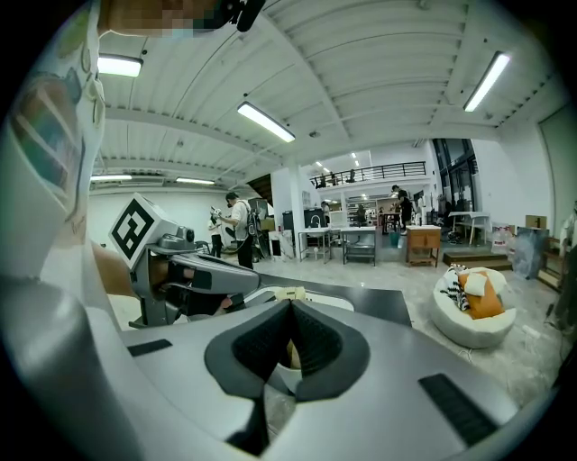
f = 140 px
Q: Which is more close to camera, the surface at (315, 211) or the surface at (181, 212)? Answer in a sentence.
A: The nearer one is the surface at (315, 211).
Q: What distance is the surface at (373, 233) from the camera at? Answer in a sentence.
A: It's about 2.58 m away.
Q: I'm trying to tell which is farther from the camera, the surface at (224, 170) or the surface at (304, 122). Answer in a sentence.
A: It's the surface at (224, 170).
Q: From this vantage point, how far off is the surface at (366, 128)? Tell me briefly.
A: Roughly 2.35 m.
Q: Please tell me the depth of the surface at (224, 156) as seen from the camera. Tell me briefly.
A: About 3.19 m from the camera.
